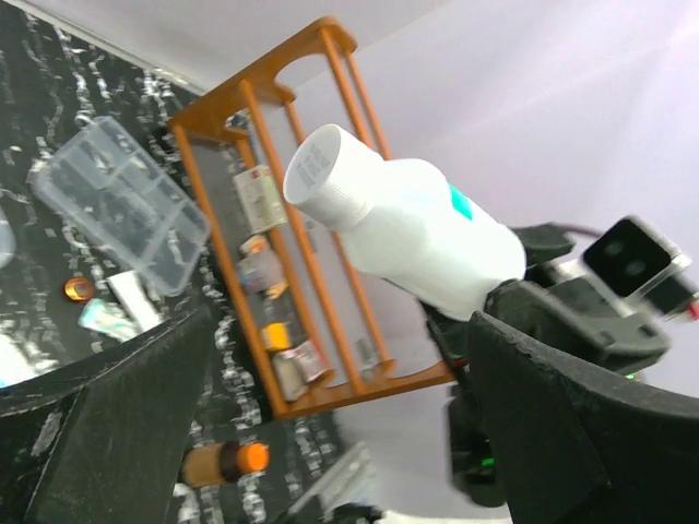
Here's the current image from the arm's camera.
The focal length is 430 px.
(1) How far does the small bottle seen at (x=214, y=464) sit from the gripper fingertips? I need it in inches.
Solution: 15.6in.
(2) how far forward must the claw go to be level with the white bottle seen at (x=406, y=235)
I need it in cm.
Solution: 1.1cm.
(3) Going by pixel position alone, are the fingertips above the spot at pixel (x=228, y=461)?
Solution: Yes.
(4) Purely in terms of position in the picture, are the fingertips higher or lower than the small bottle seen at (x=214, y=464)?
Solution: Higher.
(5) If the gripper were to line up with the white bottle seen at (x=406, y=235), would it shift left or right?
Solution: Right.
